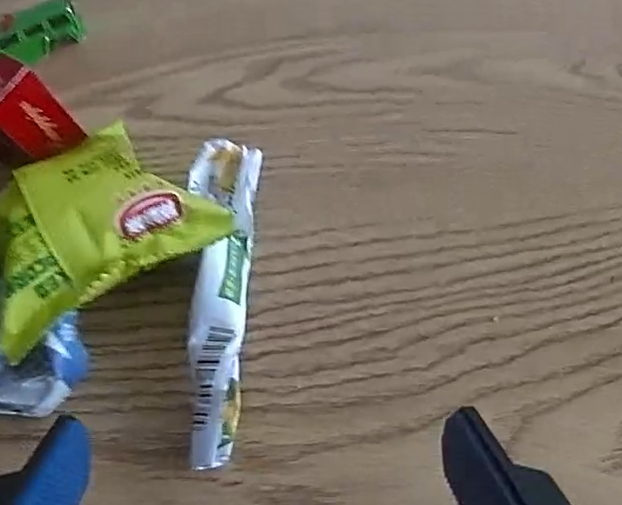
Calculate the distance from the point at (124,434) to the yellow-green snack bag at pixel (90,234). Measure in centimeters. About 6.0 cm.
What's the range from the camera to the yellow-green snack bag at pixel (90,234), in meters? About 0.146 m.
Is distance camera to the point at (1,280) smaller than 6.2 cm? No.
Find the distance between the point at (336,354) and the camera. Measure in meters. About 0.163 m.
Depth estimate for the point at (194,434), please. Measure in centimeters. About 13.9 cm.
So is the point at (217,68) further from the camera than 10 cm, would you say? Yes.
